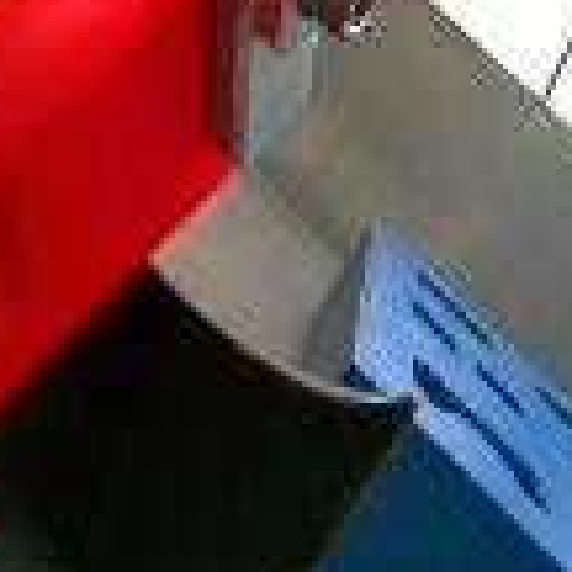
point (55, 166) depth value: 0.113m
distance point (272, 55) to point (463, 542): 0.150m
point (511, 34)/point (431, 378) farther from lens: point (511, 34)
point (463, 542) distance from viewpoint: 0.248m
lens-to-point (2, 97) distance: 0.103m
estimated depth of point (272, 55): 0.132m
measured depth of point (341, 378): 0.245m
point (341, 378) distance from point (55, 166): 0.144m
